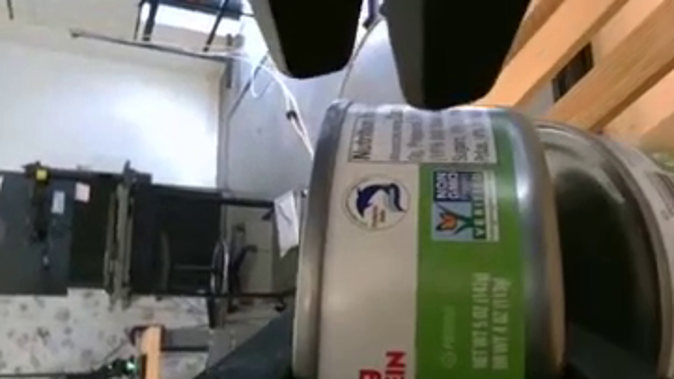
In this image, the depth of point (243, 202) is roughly 11.5 feet.
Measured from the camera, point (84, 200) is 9.1 feet away.
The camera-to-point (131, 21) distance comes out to 13.9 feet.
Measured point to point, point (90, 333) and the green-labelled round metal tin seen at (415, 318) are 15.1 feet apart.
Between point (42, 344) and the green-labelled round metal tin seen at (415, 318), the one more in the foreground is the green-labelled round metal tin seen at (415, 318).
